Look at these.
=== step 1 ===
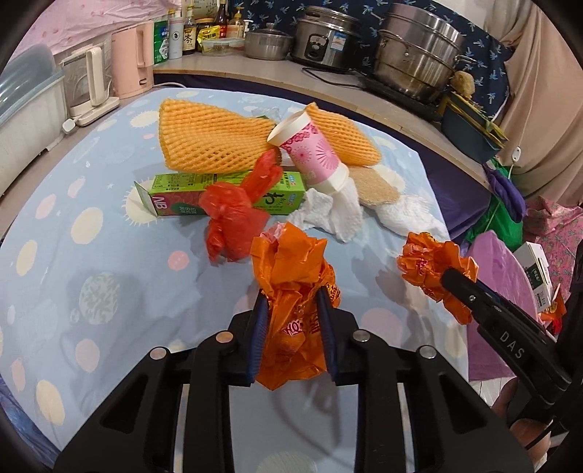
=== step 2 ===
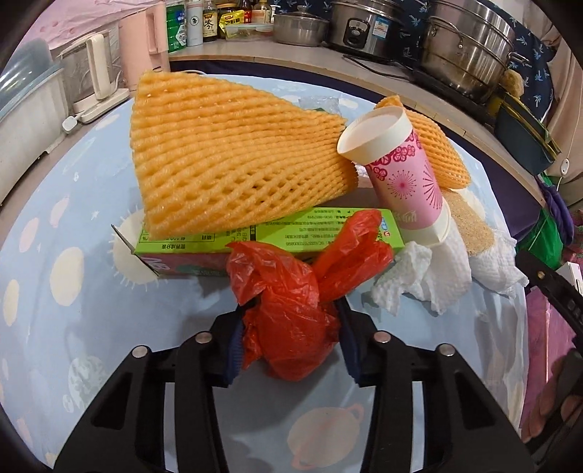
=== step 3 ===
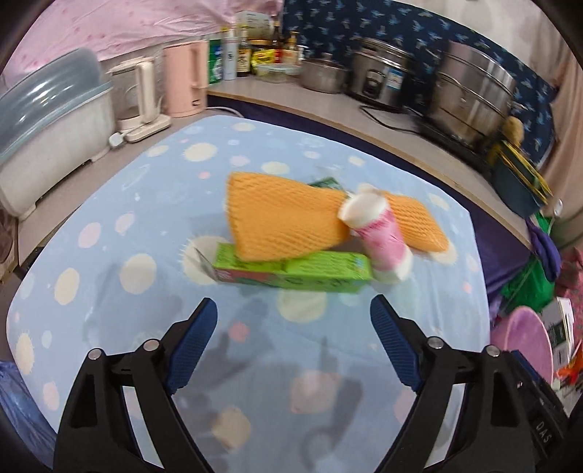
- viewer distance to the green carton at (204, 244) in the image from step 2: 10.0 cm
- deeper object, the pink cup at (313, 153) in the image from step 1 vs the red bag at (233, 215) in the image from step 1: the pink cup
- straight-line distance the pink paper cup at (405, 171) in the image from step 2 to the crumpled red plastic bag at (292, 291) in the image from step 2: 8.8 cm
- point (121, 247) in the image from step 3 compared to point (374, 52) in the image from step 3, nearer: point (121, 247) in the image from step 3
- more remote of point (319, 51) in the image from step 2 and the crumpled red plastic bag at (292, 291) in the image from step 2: point (319, 51) in the image from step 2
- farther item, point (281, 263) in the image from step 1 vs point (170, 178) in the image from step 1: point (170, 178) in the image from step 1
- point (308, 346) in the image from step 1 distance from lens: 10.6 cm
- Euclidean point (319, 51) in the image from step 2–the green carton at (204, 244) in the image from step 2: 66.7 cm
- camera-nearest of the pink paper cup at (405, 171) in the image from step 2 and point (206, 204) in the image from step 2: point (206, 204) in the image from step 2
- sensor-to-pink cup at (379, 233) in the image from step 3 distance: 20.1 cm
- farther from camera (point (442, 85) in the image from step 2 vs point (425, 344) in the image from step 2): point (442, 85) in the image from step 2
